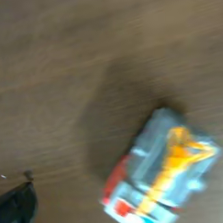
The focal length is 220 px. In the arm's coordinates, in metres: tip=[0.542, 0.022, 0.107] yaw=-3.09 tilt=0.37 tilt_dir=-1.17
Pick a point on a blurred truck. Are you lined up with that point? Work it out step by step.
Blurred truck: at (160, 172)
Spot straight below the gripper: (153, 155)
Gap right in the image ≈ 0.005 m
Gap up in the image ≈ -0.011 m
Image right, in the arm's axes = (cos(yaw), sin(yaw)) = (cos(-3.09), sin(-3.09)) = (-0.999, -0.052)
Image up, in the arm's axes = (-sin(yaw), cos(yaw)) = (0.052, -0.999)
Move = gap right × image right + gap up × image up = 0.005 × (-0.999, -0.052) + (-0.011) × (0.052, -0.999) = (-0.006, 0.011) m
New position = tip + move = (0.542, 0.022) + (-0.006, 0.011) = (0.536, 0.033) m
Length of the move = √((-0.006)² + 0.011²) = 0.013 m
Lined up (within 0.02 m)? 0.013 < 0.02, so yes
